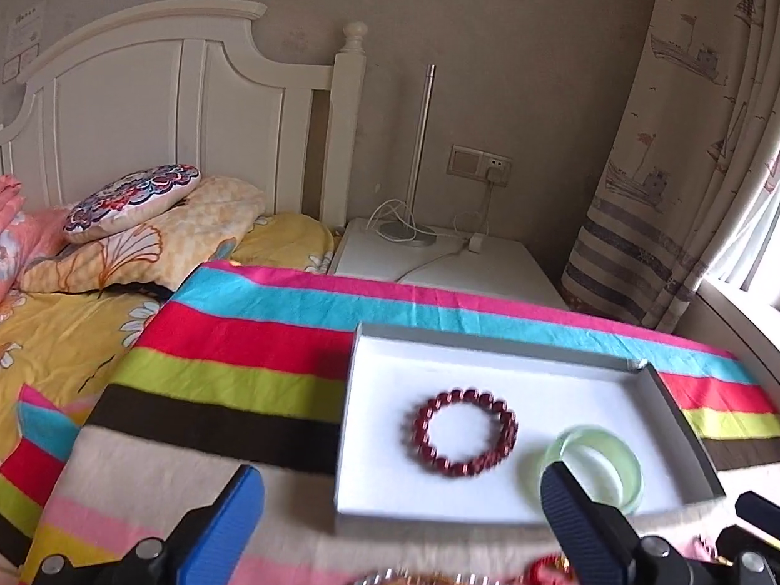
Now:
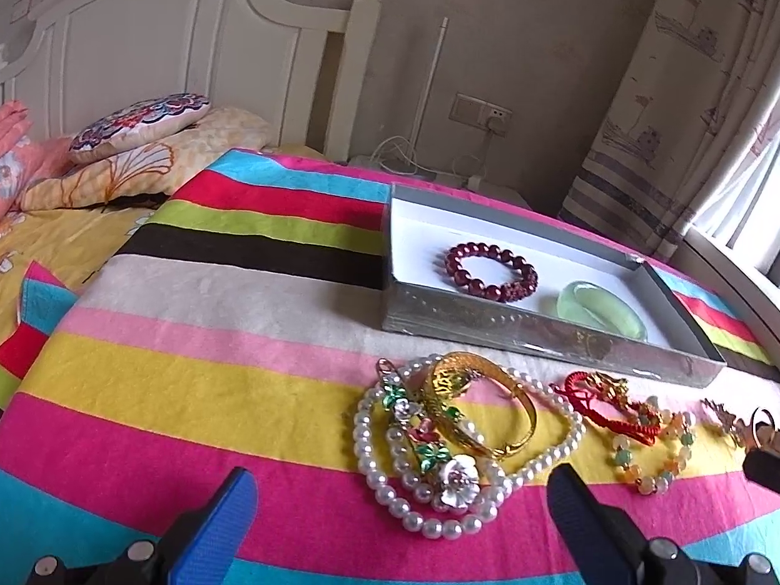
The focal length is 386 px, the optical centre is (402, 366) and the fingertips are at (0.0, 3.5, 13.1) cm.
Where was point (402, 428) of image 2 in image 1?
out of view
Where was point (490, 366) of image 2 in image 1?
[443, 576]
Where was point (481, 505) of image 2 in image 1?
out of view
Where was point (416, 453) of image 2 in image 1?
out of view
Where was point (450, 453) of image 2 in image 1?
out of view
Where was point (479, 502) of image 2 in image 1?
out of view
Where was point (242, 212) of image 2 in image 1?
[205, 364]
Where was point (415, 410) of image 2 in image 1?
out of view
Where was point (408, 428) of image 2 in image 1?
out of view
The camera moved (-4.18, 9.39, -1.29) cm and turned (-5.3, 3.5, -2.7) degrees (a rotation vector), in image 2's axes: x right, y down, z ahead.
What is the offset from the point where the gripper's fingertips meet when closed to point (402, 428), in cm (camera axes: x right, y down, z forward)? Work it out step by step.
In image 1: out of view, so can't triangulate
Depth ≈ 15.8 cm
Right of the camera = (x − centre x) × depth ÷ focal length = (402 − 402) × 15.8 ÷ 386 = 0.0 cm
Down from the camera = (y − centre y) × depth ÷ focal length = (428 − 366) × 15.8 ÷ 386 = 2.5 cm
Offset = (right, down, depth) − fingertips = (0.0, 2.5, 15.8) − (0.0, 3.5, 13.1) = (0.0, -1.0, 2.7) cm
Between the fingers? no
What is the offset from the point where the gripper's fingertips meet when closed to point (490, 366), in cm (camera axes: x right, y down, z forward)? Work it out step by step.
In image 1: (443, 576)
Lens distortion: too large to triangulate
Depth ≈ 20.4 cm
Right of the camera = (x − centre x) × depth ÷ focal length = (490 − 402) × 20.4 ÷ 386 = 4.7 cm
Down from the camera = (y − centre y) × depth ÷ focal length = (366 − 366) × 20.4 ÷ 386 = 0.0 cm
Offset = (right, down, depth) − fingertips = (4.7, 0.0, 20.4) − (0.0, 3.5, 13.1) = (4.7, -3.5, 7.3) cm
Between the fingers? no
